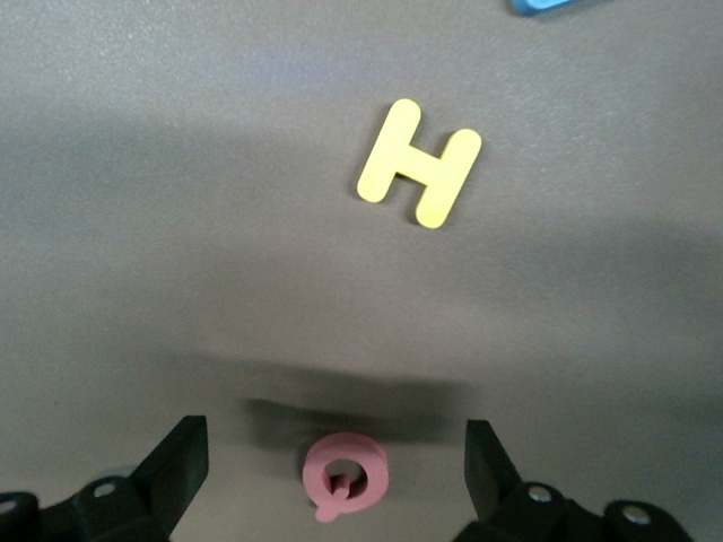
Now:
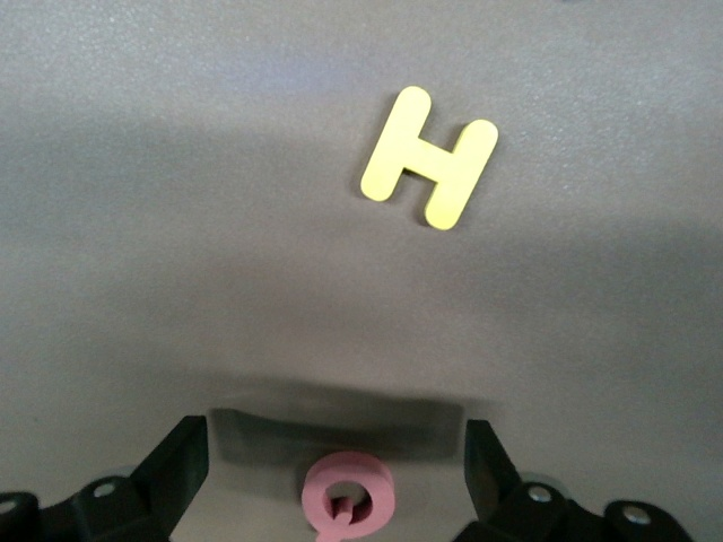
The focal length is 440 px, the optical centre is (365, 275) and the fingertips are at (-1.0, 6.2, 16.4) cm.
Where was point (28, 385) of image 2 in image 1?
[49, 371]
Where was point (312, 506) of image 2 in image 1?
[312, 482]
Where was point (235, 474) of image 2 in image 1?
[241, 454]
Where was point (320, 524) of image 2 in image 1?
[319, 499]
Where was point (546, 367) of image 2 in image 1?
[527, 354]
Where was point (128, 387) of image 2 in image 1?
[141, 374]
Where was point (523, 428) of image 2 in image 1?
[506, 410]
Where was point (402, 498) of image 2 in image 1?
[395, 474]
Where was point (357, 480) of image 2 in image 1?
[354, 458]
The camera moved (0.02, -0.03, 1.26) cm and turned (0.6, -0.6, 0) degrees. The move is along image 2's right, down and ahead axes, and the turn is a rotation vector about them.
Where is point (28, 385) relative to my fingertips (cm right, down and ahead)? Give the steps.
In image 1: (49, 371)
Lens distortion: small
With the camera's turn undone = (49, 371) rotated by (-0.6, 0.6, 0) degrees = (55, 375)
Parallax in x = 55 - 28 = 27 px
Pixels from centre = 55 - 365 = -310 px
Depth = (focal length * move right - pixels from centre * move ahead) / parallax = (440 * 0.02 - (-310) * 1.26) / 27 = (8.8 - (-390.6)) / 27 = 399.4 / 27 = 14.8 cm
Right of the camera ≈ -11.5 cm
Down from the camera ≈ 3.7 cm
From the fingertips = (right, down, depth) - fingertips = (-11.5, 3.7, 14.8) - (-1.0, 6.2, 16.4) = (-10.5, -2.5, -1.6) cm
Is that point where the fingertips would close? no
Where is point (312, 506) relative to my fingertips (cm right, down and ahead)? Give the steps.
In image 1: (312, 482)
Lens distortion: small
With the camera's turn undone = (312, 482) rotated by (-0.6, 0.6, 0) degrees = (316, 487)
Parallax in y = 487 - 506 = -19 px
Pixels from centre = 487 - 275 = 212 px
Depth = (focal length * move down - pixels from centre * move ahead) / parallax = (440 * (-0.03) - 212 * 1.26) / (-19) = (-13.2 - 267.12) / (-19) = -280.32 / (-19) = 14.8 cm
Right of the camera = (x - centre x) * depth / focal length = (312 - 365) * 14.8 / 440 = -1.8 cm
Down from the camera = (y - centre y) * depth / focal length = (506 - 275) * 14.8 / 440 = 7.8 cm
From the fingertips = (right, down, depth) - fingertips = (-1.8, 7.8, 14.8) - (-1.0, 6.2, 16.4) = (-0.8, 1.6, -1.6) cm
Is that point where the fingertips would close? maybe
